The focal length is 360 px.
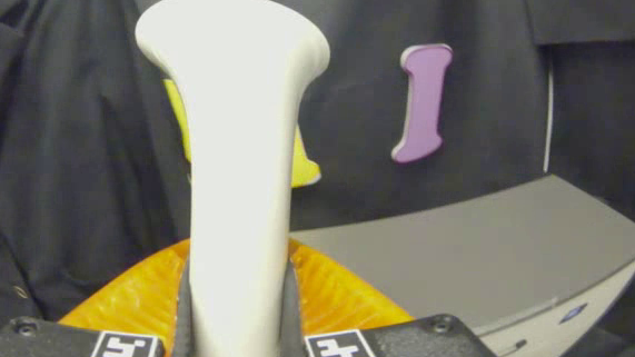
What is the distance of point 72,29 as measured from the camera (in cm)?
24.9

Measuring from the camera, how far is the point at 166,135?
1.070 ft

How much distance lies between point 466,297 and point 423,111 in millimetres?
532

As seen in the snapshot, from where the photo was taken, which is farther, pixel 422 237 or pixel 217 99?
pixel 422 237

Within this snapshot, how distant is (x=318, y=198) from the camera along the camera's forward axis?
81.7 centimetres

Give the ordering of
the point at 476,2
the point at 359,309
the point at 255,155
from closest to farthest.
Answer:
the point at 359,309 < the point at 255,155 < the point at 476,2

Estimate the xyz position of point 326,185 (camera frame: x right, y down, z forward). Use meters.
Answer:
(0.021, 0.018, 0.806)

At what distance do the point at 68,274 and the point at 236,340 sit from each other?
295 millimetres

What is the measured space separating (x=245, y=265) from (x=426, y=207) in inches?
32.31

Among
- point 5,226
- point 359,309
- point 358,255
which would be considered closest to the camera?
point 359,309

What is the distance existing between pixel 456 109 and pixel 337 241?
47.5 centimetres

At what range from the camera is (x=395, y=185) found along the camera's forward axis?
83.5cm

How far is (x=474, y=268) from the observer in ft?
1.281

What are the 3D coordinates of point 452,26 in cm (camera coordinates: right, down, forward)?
(31.9, -36.0, 69.3)

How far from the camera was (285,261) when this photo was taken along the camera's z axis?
125mm

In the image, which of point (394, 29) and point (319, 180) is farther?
point (319, 180)

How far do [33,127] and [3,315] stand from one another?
327 millimetres

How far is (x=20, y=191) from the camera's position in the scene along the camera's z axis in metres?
0.263

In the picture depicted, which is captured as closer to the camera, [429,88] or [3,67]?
[3,67]

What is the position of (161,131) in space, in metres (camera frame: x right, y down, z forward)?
(-0.150, -0.048, 0.323)

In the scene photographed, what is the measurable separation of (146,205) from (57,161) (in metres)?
0.098

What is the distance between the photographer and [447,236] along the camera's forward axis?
469 millimetres

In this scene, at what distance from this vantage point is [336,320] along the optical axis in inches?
3.80
